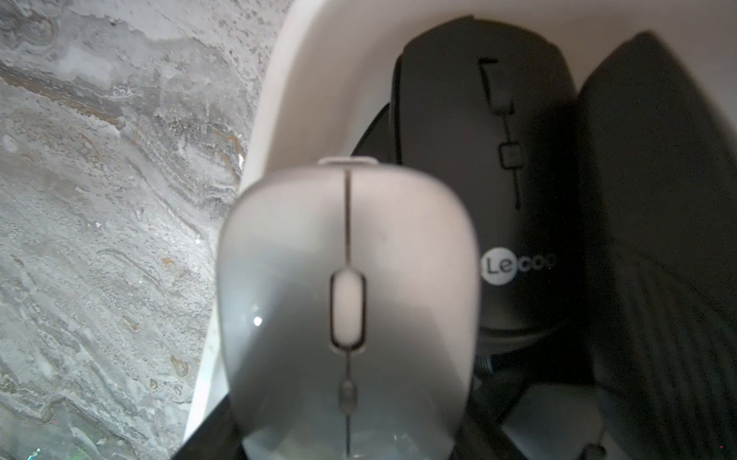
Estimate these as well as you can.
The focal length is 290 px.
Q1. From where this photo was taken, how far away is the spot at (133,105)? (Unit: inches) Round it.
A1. Close to 6 in.

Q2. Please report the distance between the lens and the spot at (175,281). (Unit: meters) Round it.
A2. Approximately 0.17 m.

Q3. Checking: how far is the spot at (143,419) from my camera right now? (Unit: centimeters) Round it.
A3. Its depth is about 21 cm.

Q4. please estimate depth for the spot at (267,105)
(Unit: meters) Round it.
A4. Somewhere near 0.07 m.

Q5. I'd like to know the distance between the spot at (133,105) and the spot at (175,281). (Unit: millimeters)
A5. Best guess: 96 mm.

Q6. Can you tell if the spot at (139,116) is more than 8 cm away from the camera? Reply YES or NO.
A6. YES

